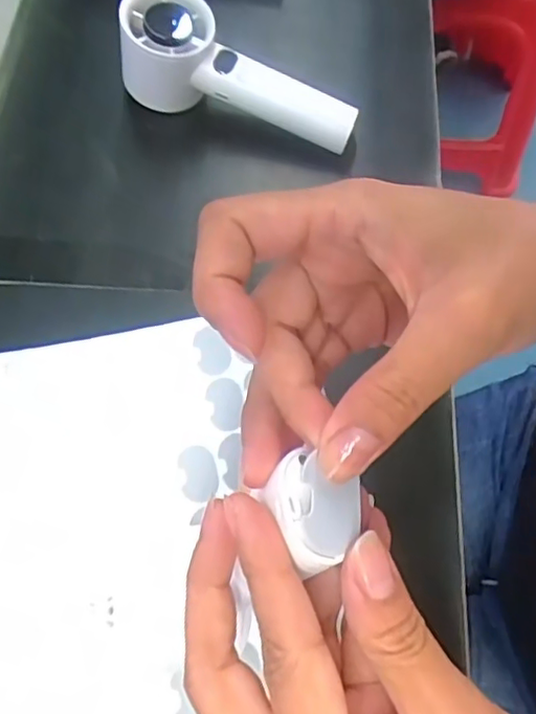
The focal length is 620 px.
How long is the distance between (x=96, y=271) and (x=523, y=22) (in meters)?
0.925

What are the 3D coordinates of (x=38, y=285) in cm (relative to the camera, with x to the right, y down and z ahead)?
(-13.4, -4.2, 37.0)

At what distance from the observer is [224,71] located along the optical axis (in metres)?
0.391

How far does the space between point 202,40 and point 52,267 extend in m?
0.170

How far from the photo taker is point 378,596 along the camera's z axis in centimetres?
16.9

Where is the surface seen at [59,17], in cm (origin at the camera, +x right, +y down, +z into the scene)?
(-15.1, -24.7, 44.6)

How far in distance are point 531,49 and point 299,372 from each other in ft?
3.654

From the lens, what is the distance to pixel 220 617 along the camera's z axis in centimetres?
18.4

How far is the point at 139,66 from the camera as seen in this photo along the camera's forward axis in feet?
1.255

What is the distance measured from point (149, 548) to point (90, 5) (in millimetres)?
403

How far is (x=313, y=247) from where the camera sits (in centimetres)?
17.6

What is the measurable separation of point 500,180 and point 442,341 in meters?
1.247

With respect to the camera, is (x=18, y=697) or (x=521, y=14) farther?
(x=521, y=14)

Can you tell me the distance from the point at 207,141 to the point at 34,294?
154 millimetres

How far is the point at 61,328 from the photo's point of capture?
0.358m

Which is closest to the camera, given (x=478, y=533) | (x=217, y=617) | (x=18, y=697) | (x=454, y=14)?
(x=217, y=617)

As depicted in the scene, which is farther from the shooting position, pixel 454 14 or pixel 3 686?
pixel 454 14

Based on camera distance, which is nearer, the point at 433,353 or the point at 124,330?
the point at 433,353

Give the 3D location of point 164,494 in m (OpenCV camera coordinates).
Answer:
(-0.053, 0.071, 0.334)

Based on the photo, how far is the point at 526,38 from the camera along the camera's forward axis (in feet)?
3.289

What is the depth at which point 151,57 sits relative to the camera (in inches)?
14.63

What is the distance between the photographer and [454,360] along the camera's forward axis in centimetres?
16.2

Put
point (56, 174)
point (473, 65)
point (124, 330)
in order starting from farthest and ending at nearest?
point (473, 65)
point (56, 174)
point (124, 330)
